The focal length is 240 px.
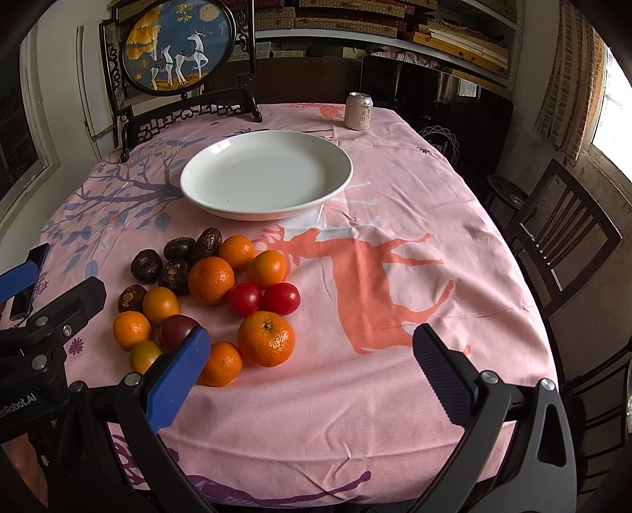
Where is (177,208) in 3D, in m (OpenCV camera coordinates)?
(-0.198, -0.072, 0.312)

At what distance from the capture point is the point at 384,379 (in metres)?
0.172

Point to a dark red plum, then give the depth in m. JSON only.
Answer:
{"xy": [177, 331], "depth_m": 0.165}

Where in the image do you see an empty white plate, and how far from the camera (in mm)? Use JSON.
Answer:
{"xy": [266, 173], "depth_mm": 361}

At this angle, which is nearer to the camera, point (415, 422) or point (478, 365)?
point (415, 422)

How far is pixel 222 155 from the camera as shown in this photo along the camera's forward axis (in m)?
0.384

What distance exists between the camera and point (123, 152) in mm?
434

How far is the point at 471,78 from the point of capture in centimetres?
86.3

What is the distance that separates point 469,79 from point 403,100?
67.18 inches

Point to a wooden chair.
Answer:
(553, 233)

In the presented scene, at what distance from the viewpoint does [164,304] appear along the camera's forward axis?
0.187 m

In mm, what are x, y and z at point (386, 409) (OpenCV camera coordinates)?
(57, 117, 155)

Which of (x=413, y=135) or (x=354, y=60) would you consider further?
(x=354, y=60)

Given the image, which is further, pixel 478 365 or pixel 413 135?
pixel 413 135

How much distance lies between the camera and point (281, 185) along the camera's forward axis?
0.341 meters

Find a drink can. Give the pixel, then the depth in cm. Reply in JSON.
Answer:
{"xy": [358, 110], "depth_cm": 49.1}

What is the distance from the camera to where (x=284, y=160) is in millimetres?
389

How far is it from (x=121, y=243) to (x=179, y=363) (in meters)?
0.293

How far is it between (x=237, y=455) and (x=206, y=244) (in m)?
0.191

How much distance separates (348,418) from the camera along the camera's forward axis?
0.496ft

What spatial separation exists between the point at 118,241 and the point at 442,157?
2.040 feet
